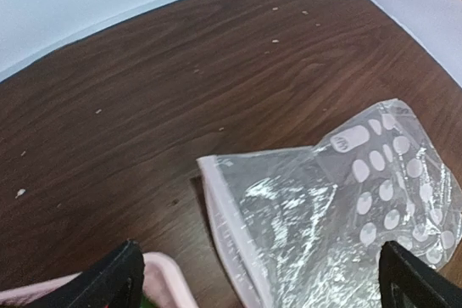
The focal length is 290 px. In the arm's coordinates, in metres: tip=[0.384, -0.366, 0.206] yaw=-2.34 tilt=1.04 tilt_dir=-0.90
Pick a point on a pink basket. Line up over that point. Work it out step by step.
Pink basket: pixel (172, 286)
Going straight down, the gripper lands at: (217, 274)
Gap right in the picture ≈ -0.038 m
Gap up in the picture ≈ -0.014 m
Picture right, in the arm's axes = (cos(yaw), sin(yaw)) = (cos(-2.34), sin(-2.34)) = (-0.696, -0.718)
Picture up, in the arm's axes = (-sin(yaw), cos(yaw)) = (0.718, -0.696)
Move = gap right × picture right + gap up × picture up = -0.038 × (-0.696, -0.718) + (-0.014) × (0.718, -0.696) = (0.016, 0.037) m
New position = tip + move = (0.384, -0.366) + (0.016, 0.037) = (0.400, -0.329) m
Length of the move = √(0.016² + 0.037²) = 0.040 m
Lined up to begin with (within 0.02 m)? 0.040 ≥ 0.02, so no
